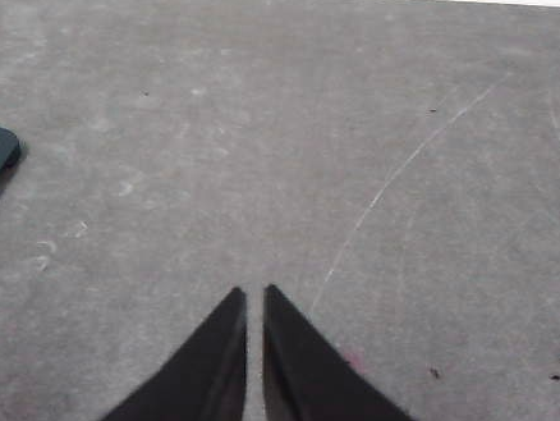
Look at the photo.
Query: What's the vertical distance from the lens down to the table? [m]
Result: 0.211 metres.
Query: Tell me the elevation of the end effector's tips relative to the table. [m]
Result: 0.118 metres.
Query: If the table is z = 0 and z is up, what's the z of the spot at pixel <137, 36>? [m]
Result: 0.000 metres.
